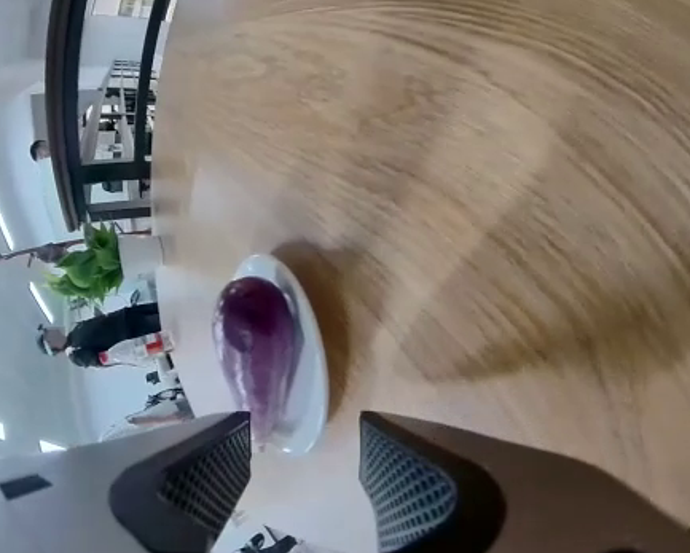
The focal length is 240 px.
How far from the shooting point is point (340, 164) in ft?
0.337

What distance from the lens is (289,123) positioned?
0.386 ft

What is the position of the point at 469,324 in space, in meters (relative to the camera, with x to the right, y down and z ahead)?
(0.043, 0.016, 0.079)

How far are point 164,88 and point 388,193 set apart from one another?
1.568 feet

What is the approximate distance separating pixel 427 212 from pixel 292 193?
7.5 cm

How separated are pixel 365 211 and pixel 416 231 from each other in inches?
0.92

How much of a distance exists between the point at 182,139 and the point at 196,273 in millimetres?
177

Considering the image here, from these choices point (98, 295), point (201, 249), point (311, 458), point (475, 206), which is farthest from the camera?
point (98, 295)

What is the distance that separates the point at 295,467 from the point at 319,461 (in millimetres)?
54

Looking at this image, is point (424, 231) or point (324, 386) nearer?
point (424, 231)

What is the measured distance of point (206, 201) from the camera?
0.210 meters

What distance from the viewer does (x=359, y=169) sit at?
0.318ft

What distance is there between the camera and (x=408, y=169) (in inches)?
3.31

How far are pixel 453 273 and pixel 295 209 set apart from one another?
0.279ft

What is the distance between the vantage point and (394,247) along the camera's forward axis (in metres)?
0.094

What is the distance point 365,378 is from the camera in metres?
0.113

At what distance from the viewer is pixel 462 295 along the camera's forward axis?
0.080 meters

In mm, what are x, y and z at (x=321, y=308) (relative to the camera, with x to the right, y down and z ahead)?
(-12, 17, 126)

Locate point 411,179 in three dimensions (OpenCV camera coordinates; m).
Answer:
(0.024, -0.034, 0.084)

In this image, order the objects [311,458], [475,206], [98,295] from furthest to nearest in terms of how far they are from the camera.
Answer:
[98,295]
[311,458]
[475,206]

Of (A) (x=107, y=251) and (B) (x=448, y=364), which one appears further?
(A) (x=107, y=251)

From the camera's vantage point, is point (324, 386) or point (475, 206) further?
point (324, 386)

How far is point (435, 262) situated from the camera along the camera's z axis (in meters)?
0.084
